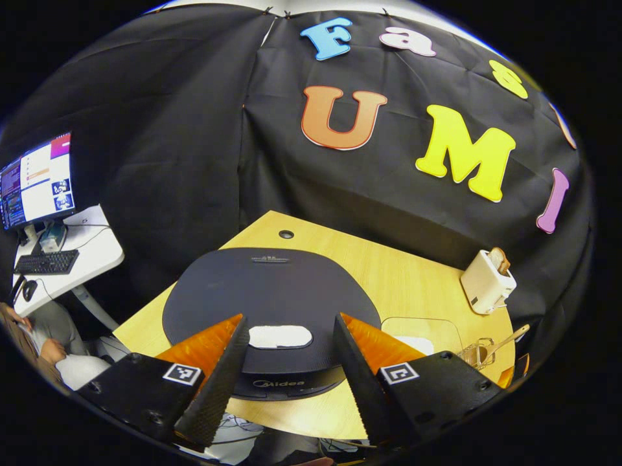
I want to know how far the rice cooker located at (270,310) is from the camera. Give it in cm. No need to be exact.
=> 18
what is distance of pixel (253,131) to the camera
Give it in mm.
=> 753
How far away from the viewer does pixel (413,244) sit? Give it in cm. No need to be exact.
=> 70
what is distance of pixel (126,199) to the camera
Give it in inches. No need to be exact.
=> 23
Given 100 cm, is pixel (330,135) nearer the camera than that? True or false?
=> True.
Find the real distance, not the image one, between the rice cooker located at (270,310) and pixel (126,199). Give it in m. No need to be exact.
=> 0.85
